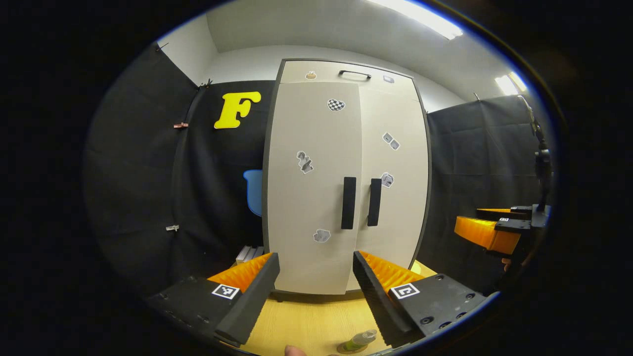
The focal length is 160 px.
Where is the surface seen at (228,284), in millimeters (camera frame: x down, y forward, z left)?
(83, 75, 61)

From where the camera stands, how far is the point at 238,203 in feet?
2.948

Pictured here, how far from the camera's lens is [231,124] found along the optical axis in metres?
0.879

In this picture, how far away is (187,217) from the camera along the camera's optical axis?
0.754 m

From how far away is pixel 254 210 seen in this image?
92.0 cm

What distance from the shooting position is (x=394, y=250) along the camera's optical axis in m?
0.430

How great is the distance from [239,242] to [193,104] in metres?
1.167

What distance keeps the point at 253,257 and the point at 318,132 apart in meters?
0.608

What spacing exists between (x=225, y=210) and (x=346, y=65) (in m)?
1.096

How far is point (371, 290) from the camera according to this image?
81mm

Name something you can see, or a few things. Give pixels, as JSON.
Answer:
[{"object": "bench", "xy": [306, 321]}, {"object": "bottle", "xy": [360, 340]}]

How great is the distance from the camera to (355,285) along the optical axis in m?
0.437

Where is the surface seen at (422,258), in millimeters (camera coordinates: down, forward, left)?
(727, 912, -871)

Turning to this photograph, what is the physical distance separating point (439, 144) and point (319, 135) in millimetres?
1113

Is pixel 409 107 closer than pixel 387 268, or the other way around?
pixel 387 268

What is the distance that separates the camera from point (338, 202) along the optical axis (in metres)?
0.386

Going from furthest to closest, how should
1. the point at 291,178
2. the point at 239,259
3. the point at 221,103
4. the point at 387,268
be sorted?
the point at 221,103 > the point at 239,259 > the point at 291,178 > the point at 387,268

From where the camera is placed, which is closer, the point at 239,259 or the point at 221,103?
the point at 239,259
